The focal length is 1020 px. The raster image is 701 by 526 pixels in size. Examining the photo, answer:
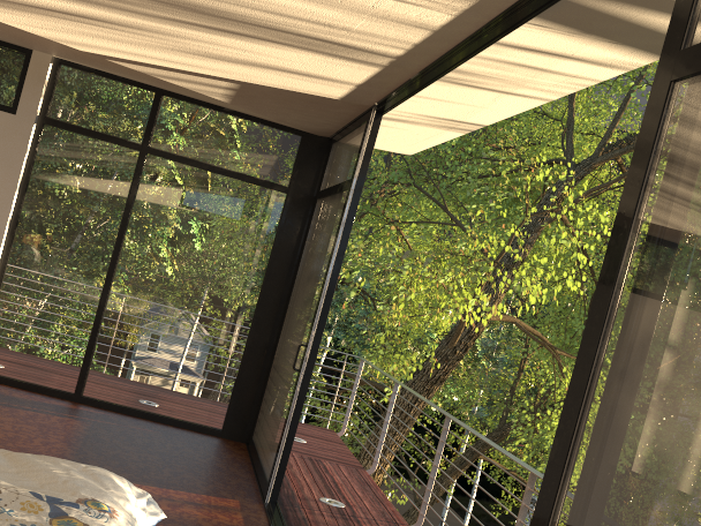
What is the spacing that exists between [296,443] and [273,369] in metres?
1.29

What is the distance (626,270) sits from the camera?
6.78ft

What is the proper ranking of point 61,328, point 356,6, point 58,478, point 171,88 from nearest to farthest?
point 58,478, point 356,6, point 171,88, point 61,328

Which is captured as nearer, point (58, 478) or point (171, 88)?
point (58, 478)

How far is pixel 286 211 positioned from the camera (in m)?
8.00

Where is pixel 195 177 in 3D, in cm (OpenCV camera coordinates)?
(-120, -66, 789)

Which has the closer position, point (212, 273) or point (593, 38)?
point (593, 38)

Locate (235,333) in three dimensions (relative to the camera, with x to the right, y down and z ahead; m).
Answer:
(-0.90, 0.56, 7.96)

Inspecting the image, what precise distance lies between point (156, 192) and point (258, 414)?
1875 mm

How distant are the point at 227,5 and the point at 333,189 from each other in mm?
2972

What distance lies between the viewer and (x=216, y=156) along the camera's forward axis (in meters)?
7.91

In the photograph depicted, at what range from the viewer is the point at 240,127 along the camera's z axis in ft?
26.0

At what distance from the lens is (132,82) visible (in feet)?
25.6

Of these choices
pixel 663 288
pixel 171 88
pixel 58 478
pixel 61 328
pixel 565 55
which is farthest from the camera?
pixel 61 328

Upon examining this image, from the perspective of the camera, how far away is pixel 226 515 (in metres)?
5.63

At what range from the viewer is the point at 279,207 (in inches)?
315

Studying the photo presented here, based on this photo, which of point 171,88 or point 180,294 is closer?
point 171,88

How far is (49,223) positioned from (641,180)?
631cm

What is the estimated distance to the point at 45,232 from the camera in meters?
7.71

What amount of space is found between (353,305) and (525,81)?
160 ft

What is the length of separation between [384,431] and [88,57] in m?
3.86

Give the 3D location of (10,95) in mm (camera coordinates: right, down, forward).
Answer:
(-2526, -1245, 7638)

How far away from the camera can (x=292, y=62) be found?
5.07 m
